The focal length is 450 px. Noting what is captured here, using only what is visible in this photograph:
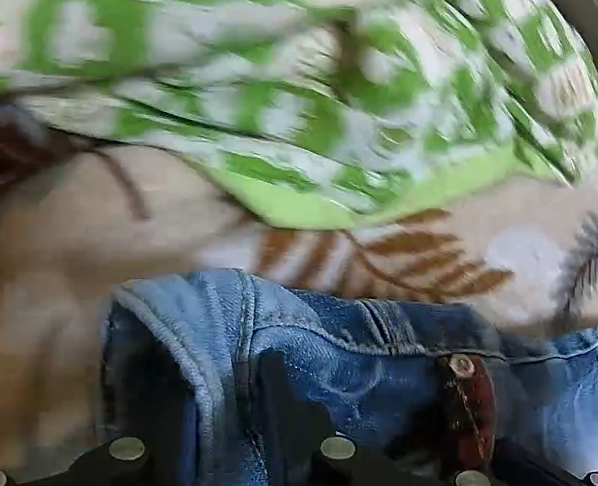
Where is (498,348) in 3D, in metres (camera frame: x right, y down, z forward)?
(0.087, 0.044, 0.174)

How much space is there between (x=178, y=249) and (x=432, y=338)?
10.0 cm

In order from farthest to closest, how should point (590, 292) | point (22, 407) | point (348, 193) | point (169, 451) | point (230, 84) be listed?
1. point (590, 292)
2. point (348, 193)
3. point (230, 84)
4. point (22, 407)
5. point (169, 451)

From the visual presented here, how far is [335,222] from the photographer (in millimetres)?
195

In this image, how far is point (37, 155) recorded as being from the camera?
14.8cm

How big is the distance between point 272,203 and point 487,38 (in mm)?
177

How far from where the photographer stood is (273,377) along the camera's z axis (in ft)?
0.359

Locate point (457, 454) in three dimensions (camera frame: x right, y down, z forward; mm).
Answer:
(59, 74, 141)

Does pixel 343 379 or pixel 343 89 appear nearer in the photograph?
pixel 343 379

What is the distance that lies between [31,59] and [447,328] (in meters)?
0.183

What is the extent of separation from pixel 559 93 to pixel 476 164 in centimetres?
9.4

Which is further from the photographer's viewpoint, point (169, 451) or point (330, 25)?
point (330, 25)

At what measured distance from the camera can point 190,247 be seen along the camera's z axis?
0.169m

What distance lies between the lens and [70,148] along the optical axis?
0.506ft

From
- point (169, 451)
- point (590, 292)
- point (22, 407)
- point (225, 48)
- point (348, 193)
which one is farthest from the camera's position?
point (590, 292)

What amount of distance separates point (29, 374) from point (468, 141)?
0.241m

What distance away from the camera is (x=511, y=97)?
258mm

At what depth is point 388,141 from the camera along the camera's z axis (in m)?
0.196

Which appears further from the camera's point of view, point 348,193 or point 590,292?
point 590,292

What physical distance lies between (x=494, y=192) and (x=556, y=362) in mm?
107

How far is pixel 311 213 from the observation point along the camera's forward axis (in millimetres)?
191

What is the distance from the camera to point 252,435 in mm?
114

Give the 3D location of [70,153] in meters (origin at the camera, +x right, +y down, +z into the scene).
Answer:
(-0.087, -0.035, 0.153)
